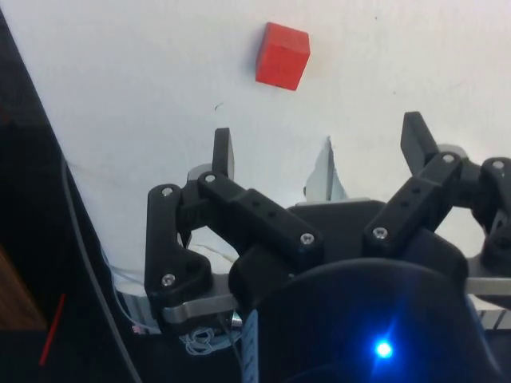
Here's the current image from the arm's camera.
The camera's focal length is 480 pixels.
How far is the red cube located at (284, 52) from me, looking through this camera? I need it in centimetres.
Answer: 52.4 centimetres
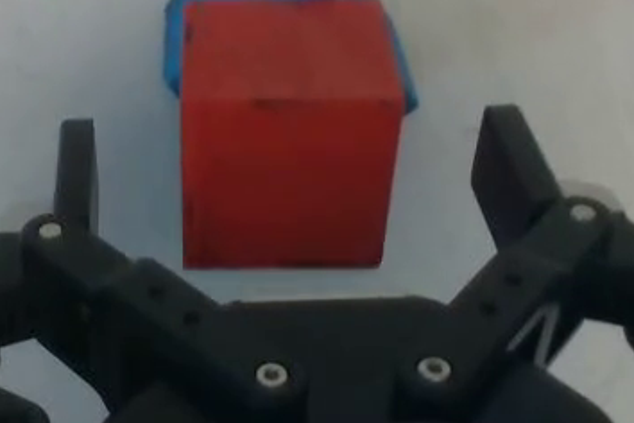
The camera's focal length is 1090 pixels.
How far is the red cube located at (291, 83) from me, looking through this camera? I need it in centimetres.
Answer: 24.0 centimetres
